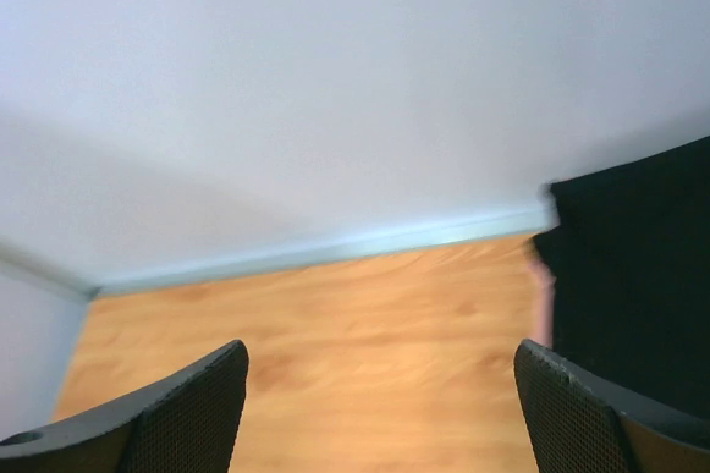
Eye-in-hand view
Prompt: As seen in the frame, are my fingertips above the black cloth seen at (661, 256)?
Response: No

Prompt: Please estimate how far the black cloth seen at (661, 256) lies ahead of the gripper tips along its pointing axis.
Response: 0.172 meters

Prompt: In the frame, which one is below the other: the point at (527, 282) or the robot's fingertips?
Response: The robot's fingertips

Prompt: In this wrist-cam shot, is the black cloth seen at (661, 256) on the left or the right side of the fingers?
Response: Right

